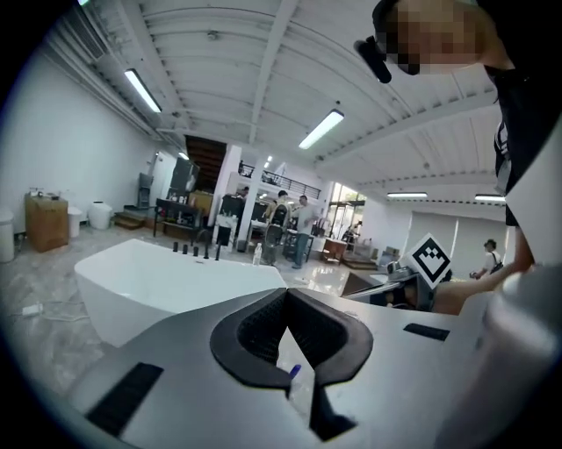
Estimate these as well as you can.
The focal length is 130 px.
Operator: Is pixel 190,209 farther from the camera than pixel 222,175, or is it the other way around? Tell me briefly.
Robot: Pixel 222,175 sits farther back.
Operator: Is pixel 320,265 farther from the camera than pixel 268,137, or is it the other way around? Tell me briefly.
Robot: Pixel 320,265 sits farther back.
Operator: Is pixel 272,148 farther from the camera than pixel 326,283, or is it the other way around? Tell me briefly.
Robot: Pixel 272,148 sits farther back.
